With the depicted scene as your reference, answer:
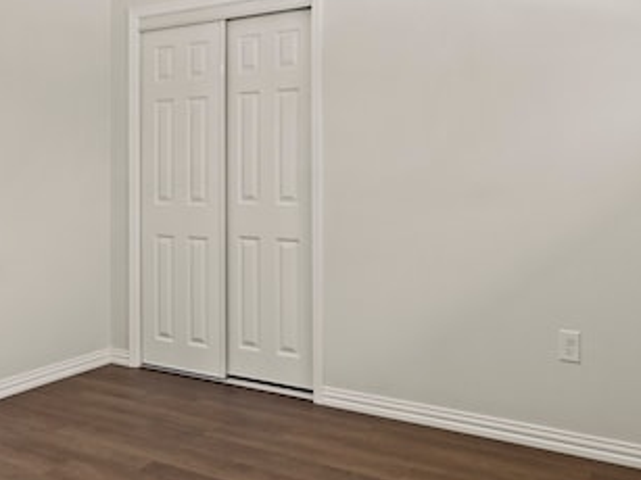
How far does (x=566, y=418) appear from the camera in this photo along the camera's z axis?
2769mm

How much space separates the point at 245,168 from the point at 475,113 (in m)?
1.30

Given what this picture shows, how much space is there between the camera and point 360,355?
3.23m

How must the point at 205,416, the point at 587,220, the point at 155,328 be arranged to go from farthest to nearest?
1. the point at 155,328
2. the point at 205,416
3. the point at 587,220

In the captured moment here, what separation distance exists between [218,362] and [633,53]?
257 centimetres

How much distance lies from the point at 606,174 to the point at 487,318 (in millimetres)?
786

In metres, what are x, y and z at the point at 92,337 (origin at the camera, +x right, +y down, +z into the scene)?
(-1.34, 0.55, 3.92)

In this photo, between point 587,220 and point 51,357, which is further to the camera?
point 51,357

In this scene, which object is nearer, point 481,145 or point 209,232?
point 481,145

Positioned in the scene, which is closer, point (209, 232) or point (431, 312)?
point (431, 312)

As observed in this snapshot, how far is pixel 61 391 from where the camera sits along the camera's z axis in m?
3.52

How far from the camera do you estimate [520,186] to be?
275cm

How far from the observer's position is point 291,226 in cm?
342

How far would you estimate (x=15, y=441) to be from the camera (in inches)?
113

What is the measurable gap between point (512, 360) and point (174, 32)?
249 centimetres

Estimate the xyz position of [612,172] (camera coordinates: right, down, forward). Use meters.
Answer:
(1.15, -0.28, 2.57)

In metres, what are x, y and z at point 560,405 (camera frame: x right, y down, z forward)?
(0.98, 0.66, 2.78)

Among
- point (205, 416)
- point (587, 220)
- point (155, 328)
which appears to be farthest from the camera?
point (155, 328)

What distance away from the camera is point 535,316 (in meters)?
2.79

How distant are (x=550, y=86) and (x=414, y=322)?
120cm

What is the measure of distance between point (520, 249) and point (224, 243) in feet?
5.29

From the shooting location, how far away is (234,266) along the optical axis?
3.63 m

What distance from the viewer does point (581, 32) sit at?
256cm
